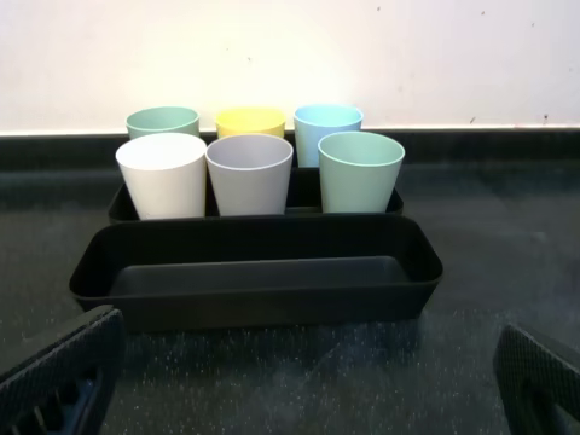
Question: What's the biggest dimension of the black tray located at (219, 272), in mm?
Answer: 258 mm

